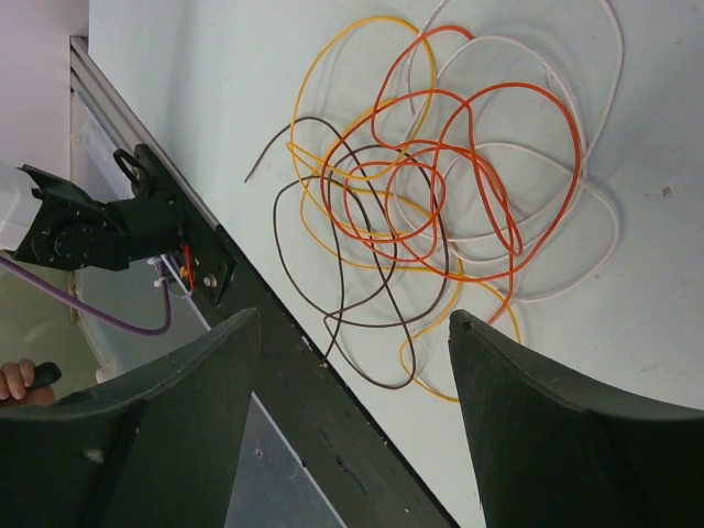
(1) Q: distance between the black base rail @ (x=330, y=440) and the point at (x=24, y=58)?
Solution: Estimated: 59.5 cm.
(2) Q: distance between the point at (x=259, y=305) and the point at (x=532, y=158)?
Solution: Estimated: 27.9 cm.
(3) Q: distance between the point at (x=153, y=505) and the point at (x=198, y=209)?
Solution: Estimated: 39.1 cm.
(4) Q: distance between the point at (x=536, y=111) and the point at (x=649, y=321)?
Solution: Estimated: 11.0 cm.
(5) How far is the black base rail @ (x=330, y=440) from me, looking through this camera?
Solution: Somewhere near 38.0 cm.
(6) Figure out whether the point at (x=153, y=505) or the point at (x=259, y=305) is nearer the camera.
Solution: Pretty sure it's the point at (x=153, y=505).
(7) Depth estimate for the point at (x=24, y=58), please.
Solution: The point at (x=24, y=58) sits about 53.7 cm away.
